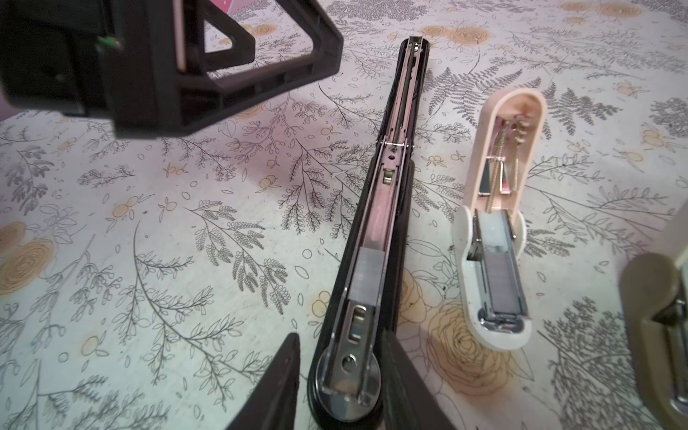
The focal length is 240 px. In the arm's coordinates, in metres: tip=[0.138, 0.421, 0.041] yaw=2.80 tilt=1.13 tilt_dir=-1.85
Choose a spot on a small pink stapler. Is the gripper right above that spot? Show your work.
Small pink stapler: pixel (499, 230)
Spot straight below the gripper: (339, 351)
Error right in the image ≈ 0.082 m
Error up in the image ≈ 0.049 m
Image right, in the arm's axes = (cos(yaw), sin(yaw)) = (cos(2.80), sin(2.80)) = (-0.942, 0.335)
Image up, in the arm's axes = (-sin(yaw), cos(yaw)) = (-0.335, -0.942)
Move = error right · image right + error up · image up = 0.082 · (-0.942, 0.335) + 0.049 · (-0.335, -0.942) = (-0.094, -0.019) m
Goal = tip + move = (0.138, 0.421) + (-0.094, -0.019) = (0.044, 0.402) m
Length of the move = √((-0.094)² + (-0.019)²) = 0.096 m
Lined up (within 0.02 m)? 0.096 ≥ 0.02, so no
